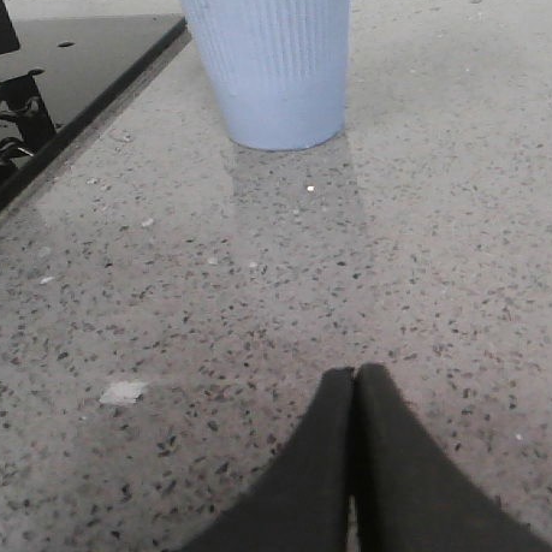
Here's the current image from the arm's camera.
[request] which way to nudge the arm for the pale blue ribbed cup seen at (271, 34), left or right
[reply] Left.
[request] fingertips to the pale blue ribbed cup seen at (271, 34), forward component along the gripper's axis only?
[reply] About 14.7 cm.
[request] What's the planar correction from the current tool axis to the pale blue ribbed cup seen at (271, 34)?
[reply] 3.3 cm left, 6.9 cm up.
